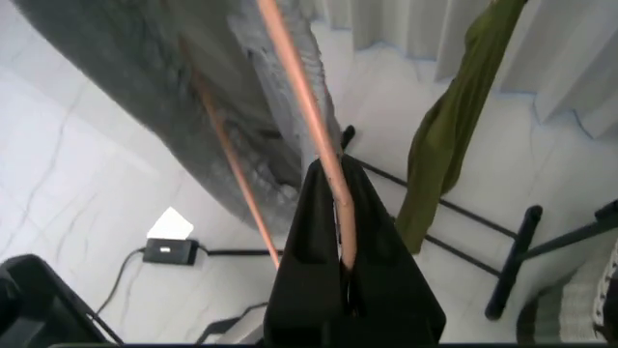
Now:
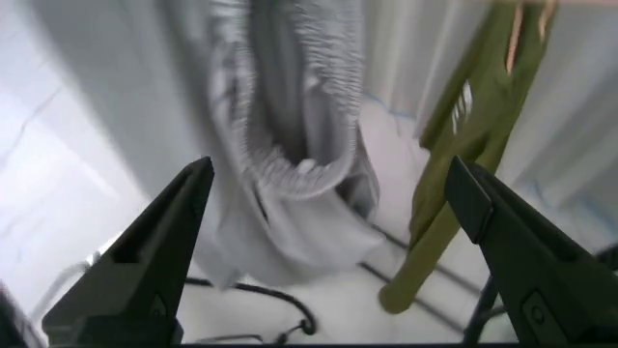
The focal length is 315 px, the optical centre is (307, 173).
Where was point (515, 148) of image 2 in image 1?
[548, 78]
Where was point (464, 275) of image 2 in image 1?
[498, 217]
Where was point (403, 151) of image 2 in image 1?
[425, 97]
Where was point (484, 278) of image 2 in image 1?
[518, 219]
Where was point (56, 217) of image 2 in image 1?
[108, 207]
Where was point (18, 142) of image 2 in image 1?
[61, 143]
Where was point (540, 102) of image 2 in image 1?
[576, 24]
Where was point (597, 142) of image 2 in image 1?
out of view
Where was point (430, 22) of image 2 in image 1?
out of view
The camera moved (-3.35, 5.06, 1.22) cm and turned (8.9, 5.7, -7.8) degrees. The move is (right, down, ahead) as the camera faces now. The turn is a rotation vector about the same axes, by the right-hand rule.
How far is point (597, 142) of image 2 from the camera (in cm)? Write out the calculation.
Match in image 1: out of view, so can't triangulate
Estimated depth ≈ 95.3 cm
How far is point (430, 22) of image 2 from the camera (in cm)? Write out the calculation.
Match in image 1: out of view, so can't triangulate
Estimated depth ≈ 111.7 cm
